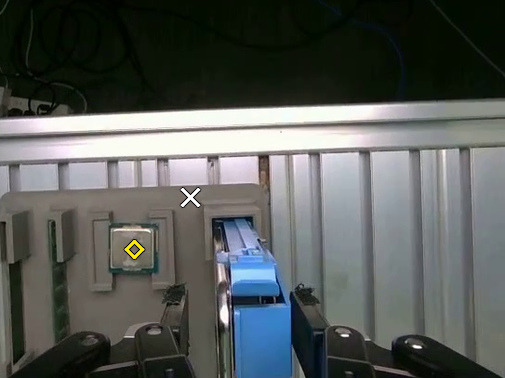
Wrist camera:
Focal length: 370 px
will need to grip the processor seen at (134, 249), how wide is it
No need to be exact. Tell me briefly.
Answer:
I'd say 4 cm.
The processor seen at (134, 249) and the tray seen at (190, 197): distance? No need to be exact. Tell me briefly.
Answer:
Best guess: 6 cm.
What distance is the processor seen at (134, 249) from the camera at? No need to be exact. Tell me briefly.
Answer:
27 cm.
